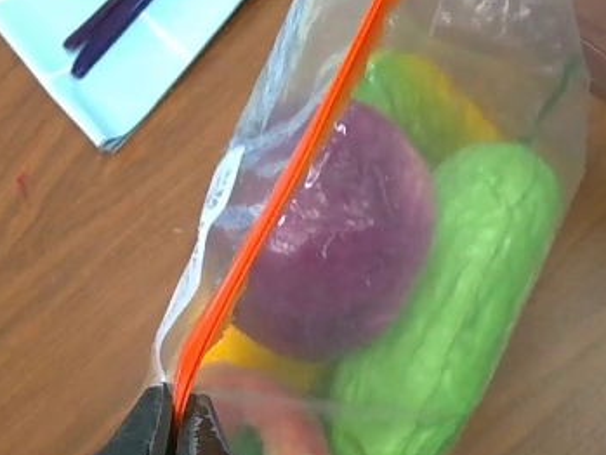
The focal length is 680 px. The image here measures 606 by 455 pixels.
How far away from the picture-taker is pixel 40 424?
41.6 cm

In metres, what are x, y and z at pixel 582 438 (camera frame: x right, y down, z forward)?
(0.136, 0.104, 0.341)

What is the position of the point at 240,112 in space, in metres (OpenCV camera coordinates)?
(-0.039, -0.070, 0.424)

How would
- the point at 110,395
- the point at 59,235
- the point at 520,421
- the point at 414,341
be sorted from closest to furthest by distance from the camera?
the point at 414,341
the point at 520,421
the point at 110,395
the point at 59,235

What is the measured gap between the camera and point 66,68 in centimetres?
45.7

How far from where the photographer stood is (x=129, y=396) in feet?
1.327

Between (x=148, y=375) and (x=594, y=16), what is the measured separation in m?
0.316

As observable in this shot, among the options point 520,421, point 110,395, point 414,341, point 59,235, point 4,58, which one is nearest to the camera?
point 414,341

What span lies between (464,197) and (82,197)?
0.300m

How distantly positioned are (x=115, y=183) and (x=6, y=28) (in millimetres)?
148

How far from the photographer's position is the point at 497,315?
0.697 ft

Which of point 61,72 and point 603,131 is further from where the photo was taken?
point 61,72

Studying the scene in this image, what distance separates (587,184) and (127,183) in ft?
0.873

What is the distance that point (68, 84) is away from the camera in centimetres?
45.3

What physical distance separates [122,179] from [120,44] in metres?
0.092

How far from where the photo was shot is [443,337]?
8.23 inches

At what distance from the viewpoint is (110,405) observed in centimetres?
40.6

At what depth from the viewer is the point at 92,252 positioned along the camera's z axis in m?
0.431

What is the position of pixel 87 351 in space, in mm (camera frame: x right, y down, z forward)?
(-138, 79, 418)

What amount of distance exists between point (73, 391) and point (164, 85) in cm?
20.5

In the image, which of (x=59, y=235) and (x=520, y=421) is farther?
(x=59, y=235)

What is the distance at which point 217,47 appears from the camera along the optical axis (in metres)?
0.436

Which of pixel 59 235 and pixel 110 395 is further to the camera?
pixel 59 235
